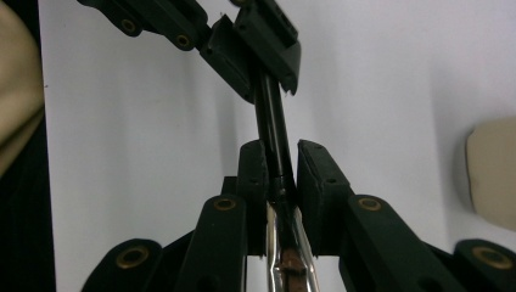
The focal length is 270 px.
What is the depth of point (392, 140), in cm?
20.1
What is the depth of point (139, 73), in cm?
18.3
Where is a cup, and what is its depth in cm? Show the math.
Position in the image: (494, 169)
Edges: (490, 121), (490, 222)
Apparent size = 222 - 121 = 101 px
Real size ≈ 7.2 cm
Distance from the camera = focal length × real size / apparent size = 270 × 7.2 / 101 = 19.2 cm
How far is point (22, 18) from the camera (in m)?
0.182
